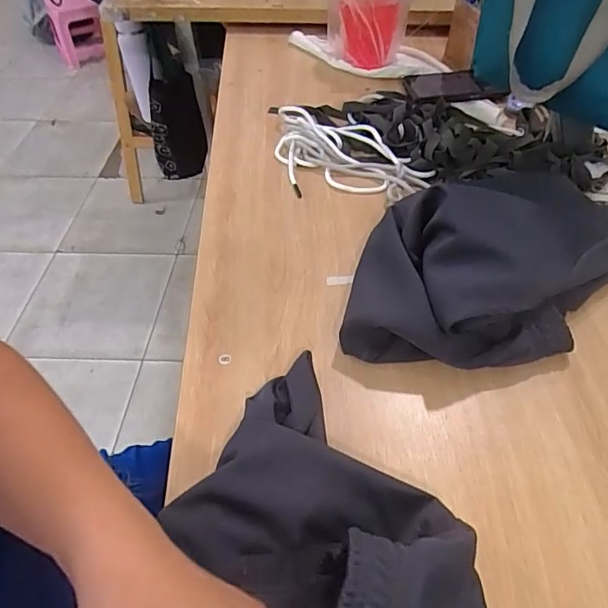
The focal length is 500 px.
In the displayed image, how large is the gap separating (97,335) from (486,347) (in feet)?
4.002

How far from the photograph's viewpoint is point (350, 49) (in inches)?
32.21

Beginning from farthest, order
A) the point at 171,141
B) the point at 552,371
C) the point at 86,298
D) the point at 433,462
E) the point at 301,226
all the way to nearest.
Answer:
the point at 86,298, the point at 171,141, the point at 301,226, the point at 552,371, the point at 433,462

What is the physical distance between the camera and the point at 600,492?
0.383 metres

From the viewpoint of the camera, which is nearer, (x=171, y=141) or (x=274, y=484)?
(x=274, y=484)

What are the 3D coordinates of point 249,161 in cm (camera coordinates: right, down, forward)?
(-7.6, -19.8, 68.5)

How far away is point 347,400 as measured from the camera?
452 mm

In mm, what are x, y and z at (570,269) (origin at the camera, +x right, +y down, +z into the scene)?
(258, -34, 465)

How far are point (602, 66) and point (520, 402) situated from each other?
0.332m

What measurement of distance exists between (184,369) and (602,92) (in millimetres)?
496

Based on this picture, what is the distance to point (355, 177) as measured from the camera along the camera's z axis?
2.108 feet

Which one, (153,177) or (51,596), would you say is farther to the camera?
(153,177)

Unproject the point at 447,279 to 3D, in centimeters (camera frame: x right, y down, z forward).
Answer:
(12.8, -2.2, 43.5)

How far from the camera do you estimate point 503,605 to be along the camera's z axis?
0.345m

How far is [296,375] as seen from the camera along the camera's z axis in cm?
44.4

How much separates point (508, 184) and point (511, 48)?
14.8 centimetres

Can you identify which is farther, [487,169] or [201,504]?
[487,169]

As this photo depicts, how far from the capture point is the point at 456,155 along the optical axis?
0.617 meters

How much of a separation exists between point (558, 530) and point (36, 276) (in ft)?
5.414

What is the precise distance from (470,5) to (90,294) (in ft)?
4.327

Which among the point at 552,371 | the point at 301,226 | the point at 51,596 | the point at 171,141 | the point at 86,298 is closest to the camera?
the point at 51,596

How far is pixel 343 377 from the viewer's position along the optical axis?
18.22 inches

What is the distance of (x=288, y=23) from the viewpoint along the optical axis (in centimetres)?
91.3
